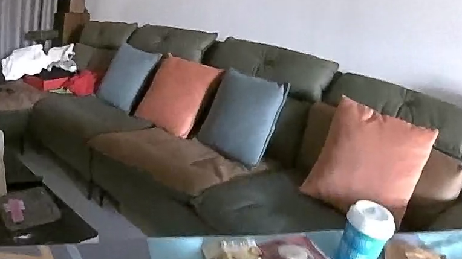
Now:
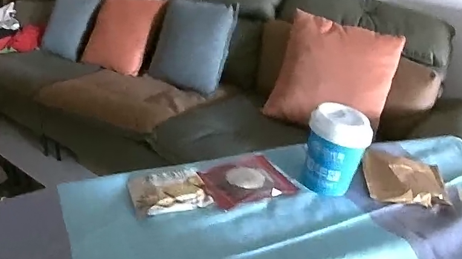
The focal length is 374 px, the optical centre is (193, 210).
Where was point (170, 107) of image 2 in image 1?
[215, 174]
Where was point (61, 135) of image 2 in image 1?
[108, 183]
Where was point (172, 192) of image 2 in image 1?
[238, 258]
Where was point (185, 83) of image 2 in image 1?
[231, 153]
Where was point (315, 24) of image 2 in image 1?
[357, 111]
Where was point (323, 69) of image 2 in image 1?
[360, 155]
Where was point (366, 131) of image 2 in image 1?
[390, 226]
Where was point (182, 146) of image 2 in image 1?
[224, 213]
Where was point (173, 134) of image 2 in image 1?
[217, 201]
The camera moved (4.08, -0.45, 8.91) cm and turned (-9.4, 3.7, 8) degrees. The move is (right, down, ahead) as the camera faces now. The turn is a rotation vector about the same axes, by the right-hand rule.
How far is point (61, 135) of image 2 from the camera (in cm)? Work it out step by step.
Same point in image 1: (108, 183)
Lens distortion: too large to triangulate
Depth ≈ 150.5 cm
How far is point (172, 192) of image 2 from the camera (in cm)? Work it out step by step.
Same point in image 1: (238, 258)
Lens distortion: small
Without the rotation = (238, 258) rotated by (9.4, -3.7, -8) degrees = (215, 191)
Shift in x = 215 - 172 = 43 px
Pixels from centre = 215 - 193 = 22 px
Depth = (focal length × move right - pixels from centre × move ahead) / shift = (374 × 4.08 - 22 × 8.91) / 43 = (1525.92 - 196.02) / 43 = 1329.9 / 43 = 30.9 cm
